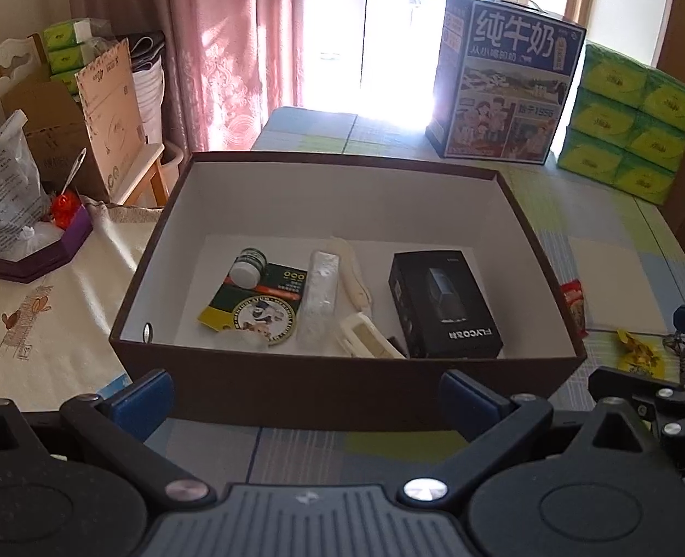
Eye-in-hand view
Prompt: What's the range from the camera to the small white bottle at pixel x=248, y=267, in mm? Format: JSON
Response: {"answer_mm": 407}

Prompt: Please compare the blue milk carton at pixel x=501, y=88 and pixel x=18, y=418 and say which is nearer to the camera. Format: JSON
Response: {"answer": "pixel x=18, y=418"}

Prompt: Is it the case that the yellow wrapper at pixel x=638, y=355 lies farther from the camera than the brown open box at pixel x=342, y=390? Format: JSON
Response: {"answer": true}

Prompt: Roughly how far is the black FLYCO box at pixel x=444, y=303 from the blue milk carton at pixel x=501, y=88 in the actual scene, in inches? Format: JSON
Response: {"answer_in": 15.8}

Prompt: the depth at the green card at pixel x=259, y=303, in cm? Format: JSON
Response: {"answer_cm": 41.1}

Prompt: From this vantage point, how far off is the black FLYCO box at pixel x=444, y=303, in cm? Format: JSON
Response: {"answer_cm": 37.6}

